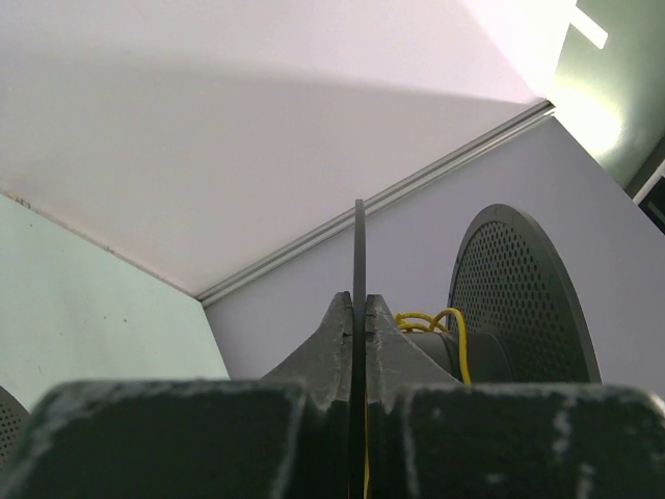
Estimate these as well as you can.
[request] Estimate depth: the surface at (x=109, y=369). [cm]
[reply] 57.3
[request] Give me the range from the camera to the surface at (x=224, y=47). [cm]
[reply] 57.2
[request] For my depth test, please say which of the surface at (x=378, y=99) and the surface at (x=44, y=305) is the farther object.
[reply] surface at (x=378, y=99)
